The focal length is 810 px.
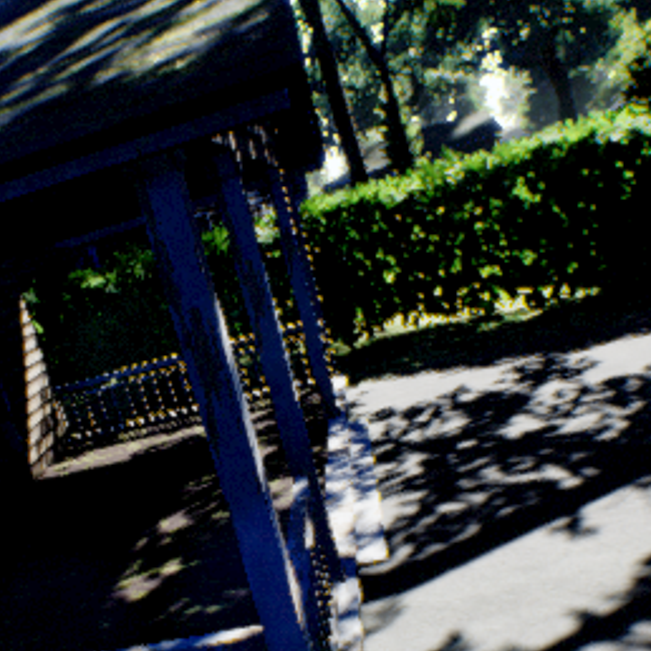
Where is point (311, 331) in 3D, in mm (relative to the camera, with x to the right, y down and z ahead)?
(-243, 130, 11199)

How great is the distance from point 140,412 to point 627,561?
1135cm

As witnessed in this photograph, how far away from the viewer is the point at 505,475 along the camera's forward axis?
332 inches

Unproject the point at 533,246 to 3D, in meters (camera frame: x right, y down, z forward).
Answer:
(3.43, -1.24, 15.15)

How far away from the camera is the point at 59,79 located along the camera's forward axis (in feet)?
12.6

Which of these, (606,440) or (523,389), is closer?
(606,440)

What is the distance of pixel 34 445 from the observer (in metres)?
12.6

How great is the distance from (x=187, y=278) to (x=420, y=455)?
6510 mm

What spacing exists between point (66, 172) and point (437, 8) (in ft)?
146

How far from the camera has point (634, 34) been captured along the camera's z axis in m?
26.6

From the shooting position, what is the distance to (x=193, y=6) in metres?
4.32

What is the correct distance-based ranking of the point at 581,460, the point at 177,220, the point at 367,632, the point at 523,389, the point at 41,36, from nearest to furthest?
the point at 177,220
the point at 41,36
the point at 367,632
the point at 581,460
the point at 523,389

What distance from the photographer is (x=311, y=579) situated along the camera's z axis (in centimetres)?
519

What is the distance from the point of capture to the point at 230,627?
619cm

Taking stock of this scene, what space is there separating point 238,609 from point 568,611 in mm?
2511

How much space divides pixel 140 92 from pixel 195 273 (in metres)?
0.78

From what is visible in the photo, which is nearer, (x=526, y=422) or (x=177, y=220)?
(x=177, y=220)

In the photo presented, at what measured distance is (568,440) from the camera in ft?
29.7

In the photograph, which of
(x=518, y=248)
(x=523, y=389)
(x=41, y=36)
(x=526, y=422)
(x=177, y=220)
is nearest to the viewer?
(x=177, y=220)

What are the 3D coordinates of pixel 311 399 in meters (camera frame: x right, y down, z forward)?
(-0.27, 1.23, 13.03)

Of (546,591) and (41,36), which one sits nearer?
(41,36)

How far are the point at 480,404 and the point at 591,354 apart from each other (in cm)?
210

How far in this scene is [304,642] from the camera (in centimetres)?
383
